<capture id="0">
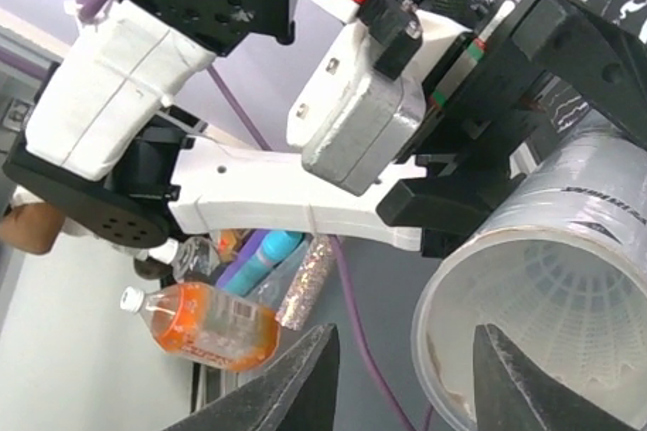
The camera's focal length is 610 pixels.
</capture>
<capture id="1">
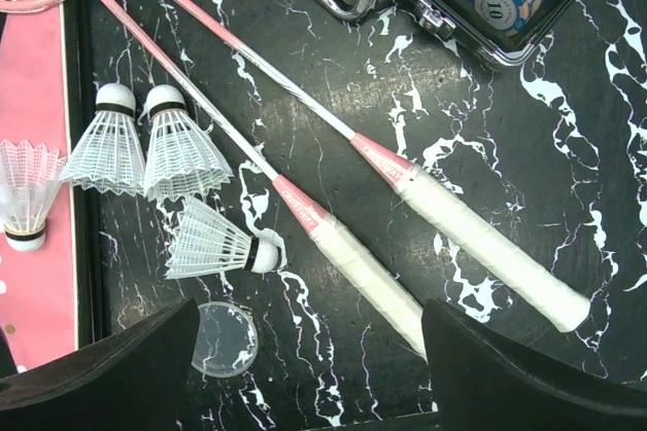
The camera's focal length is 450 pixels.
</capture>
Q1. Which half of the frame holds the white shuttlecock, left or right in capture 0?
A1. Right.

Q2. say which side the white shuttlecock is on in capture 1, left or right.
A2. Left.

